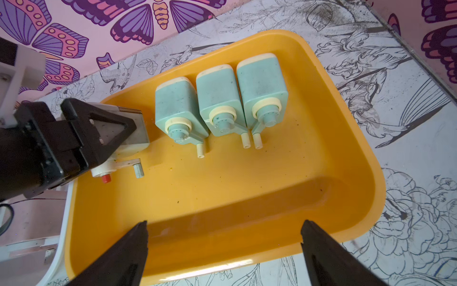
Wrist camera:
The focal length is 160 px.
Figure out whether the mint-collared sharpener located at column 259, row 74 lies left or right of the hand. Right.
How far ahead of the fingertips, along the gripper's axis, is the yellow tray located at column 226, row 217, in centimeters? 9.5 cm.
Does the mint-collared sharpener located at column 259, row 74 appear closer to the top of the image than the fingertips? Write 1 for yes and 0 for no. 1.
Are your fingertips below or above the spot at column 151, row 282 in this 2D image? Above.
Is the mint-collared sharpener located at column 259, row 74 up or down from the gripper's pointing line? Up.
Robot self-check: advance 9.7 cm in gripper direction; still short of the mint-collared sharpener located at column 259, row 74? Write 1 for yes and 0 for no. 1
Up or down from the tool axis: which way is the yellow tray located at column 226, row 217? Down.
